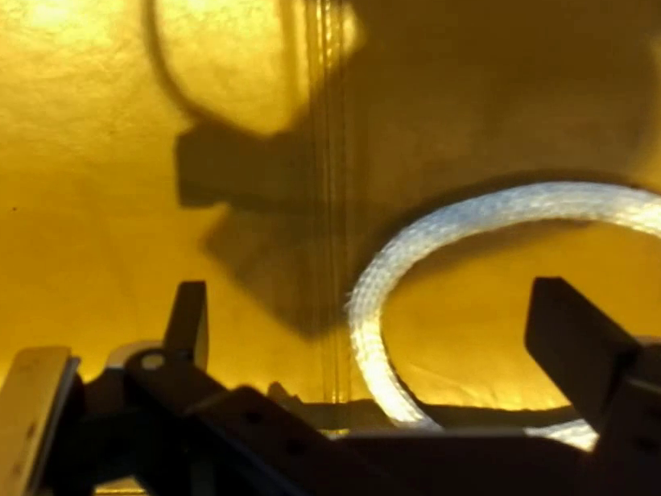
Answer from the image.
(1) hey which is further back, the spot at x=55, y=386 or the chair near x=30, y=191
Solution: chair near x=30, y=191
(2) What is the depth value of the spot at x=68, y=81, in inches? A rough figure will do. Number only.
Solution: 9
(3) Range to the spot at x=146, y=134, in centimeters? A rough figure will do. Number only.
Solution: 23
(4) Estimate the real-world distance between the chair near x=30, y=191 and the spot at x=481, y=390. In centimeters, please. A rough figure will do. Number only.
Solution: 21
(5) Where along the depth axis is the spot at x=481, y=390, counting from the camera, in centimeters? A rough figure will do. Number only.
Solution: 27
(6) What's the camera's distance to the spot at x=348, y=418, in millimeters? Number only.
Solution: 281
